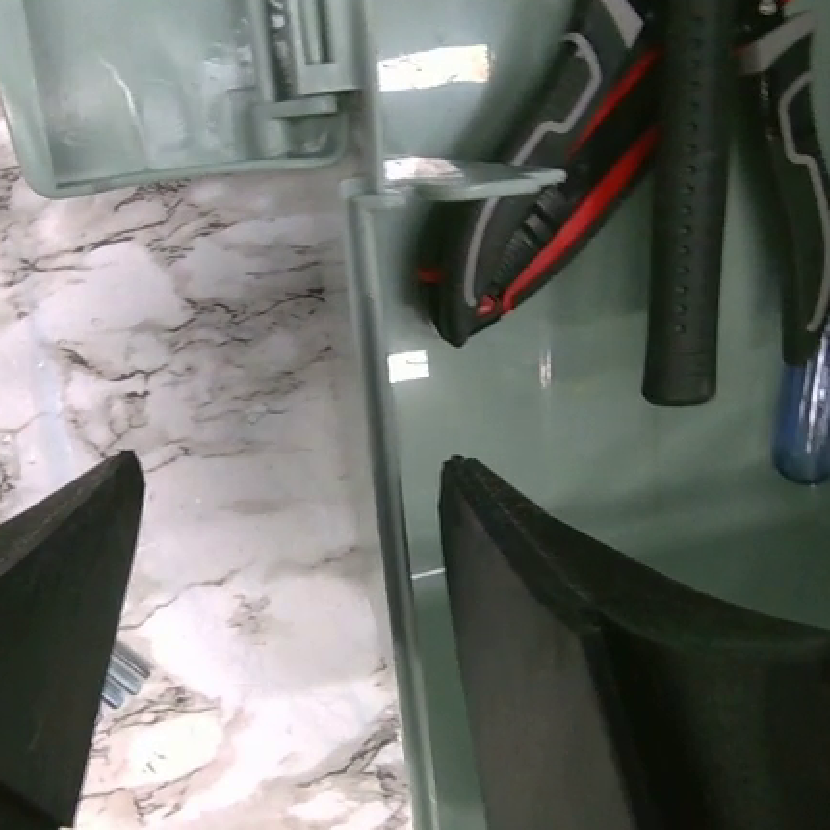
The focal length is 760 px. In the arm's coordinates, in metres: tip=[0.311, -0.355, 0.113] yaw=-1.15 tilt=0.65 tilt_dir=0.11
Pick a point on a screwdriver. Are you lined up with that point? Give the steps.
Screwdriver: pixel (819, 389)
Going straight down, the gripper lands at: (239, 364)
Gap right in the image ~ 0.201 m
Gap up in the image ~ -0.016 m
Image right, in the arm's axes = (cos(yaw), sin(yaw)) = (cos(-1.15), sin(-1.15)) = (0.408, -0.913)
Image up, in the arm's axes = (-sin(yaw), cos(yaw)) = (0.913, 0.408)
Move = gap right * image right + gap up * image up = 0.201 * (0.408, -0.913) + (-0.016) * (0.913, 0.408) = (0.067, -0.190) m
Goal = tip + move = (0.311, -0.355) + (0.067, -0.190) = (0.378, -0.545) m
Distance to move = sqrt(0.067**2 + (-0.190)**2) = 0.201 m
Lined up (within 0.02 m)? 0.201 >= 0.02, so no
